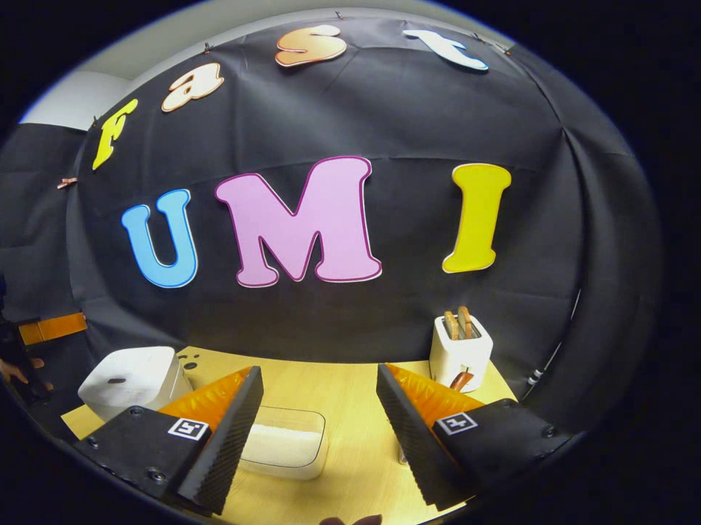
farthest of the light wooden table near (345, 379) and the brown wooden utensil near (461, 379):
the light wooden table
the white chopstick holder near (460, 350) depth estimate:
44 cm
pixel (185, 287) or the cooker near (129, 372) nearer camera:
the cooker near (129, 372)
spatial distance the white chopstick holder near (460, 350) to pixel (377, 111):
62 cm
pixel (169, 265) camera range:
53 cm
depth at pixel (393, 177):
46 cm
